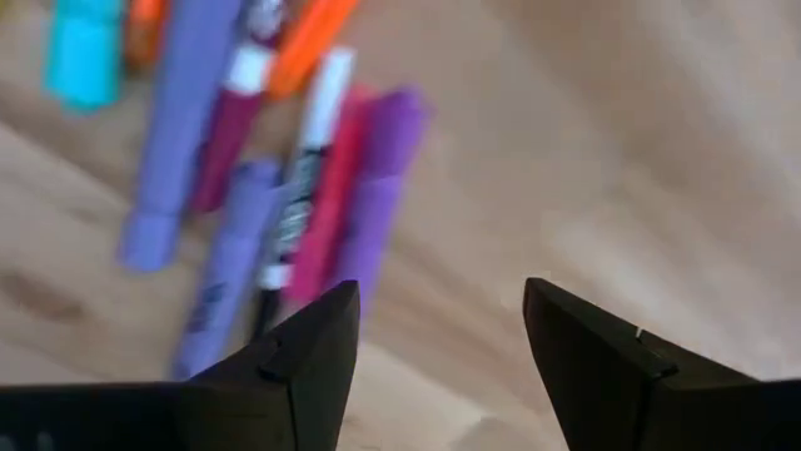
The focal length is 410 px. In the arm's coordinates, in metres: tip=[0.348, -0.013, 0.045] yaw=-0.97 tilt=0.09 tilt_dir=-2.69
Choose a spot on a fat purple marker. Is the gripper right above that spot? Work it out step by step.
Fat purple marker: at (398, 118)
Going straight down, the gripper lands at: (436, 212)
Error right in the image ≈ -0.014 m
Error up in the image ≈ 0.039 m
Image right, in the arm's axes = (cos(yaw), sin(yaw)) = (cos(-0.97), sin(-0.97)) = (0.565, -0.825)
Image up, in the arm's axes = (-sin(yaw), cos(yaw)) = (0.825, 0.565)
Move = error right × image right + error up × image up = -0.014 × (0.565, -0.825) + 0.039 × (0.825, 0.565) = (0.024, 0.034) m
Goal = tip + move = (0.348, -0.013) + (0.024, 0.034) = (0.372, 0.021) m
Distance to move = √(0.024² + 0.034²) = 0.042 m
Lined up (within 0.02 m)? 0.042 ≥ 0.02, so no
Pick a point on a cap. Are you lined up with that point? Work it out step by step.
Cap: at (148, 239)
Going straight down, the gripper lands at: (436, 212)
Error right in the image ≈ -0.104 m
Error up in the image ≈ -0.003 m
Image right, in the arm's axes = (cos(yaw), sin(yaw)) = (cos(-0.97), sin(-0.97)) = (0.565, -0.825)
Image up, in the arm's axes = (-sin(yaw), cos(yaw)) = (0.825, 0.565)
Move = error right × image right + error up × image up = -0.104 × (0.565, -0.825) + (-0.003) × (0.825, 0.565) = (-0.061, 0.084) m
Goal = tip + move = (0.348, -0.013) + (-0.061, 0.084) = (0.287, 0.071) m
Distance to move = √((-0.061)² + 0.084²) = 0.104 m
Lined up (within 0.02 m)? 0.104 ≥ 0.02, so no
